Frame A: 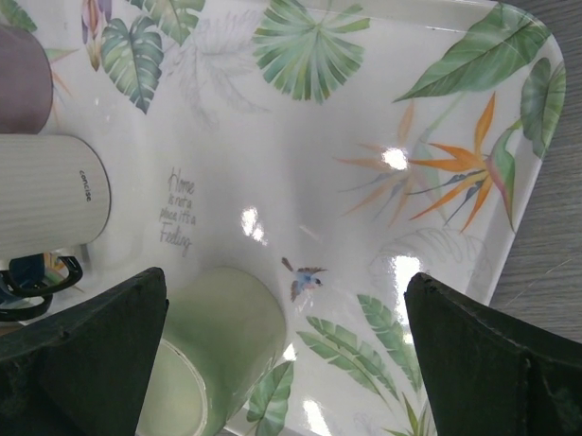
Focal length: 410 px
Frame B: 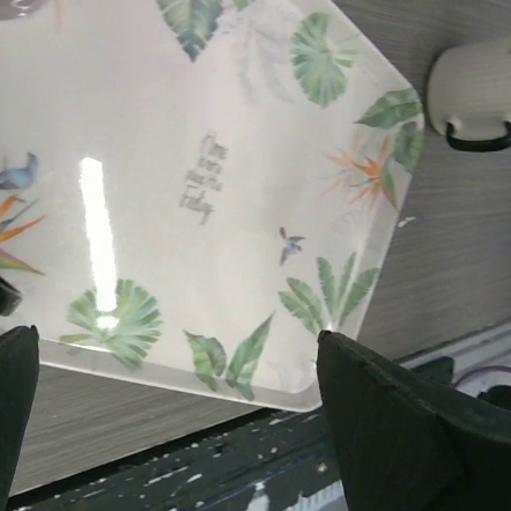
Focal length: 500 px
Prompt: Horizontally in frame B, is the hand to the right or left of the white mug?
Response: left

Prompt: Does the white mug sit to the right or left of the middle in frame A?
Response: left

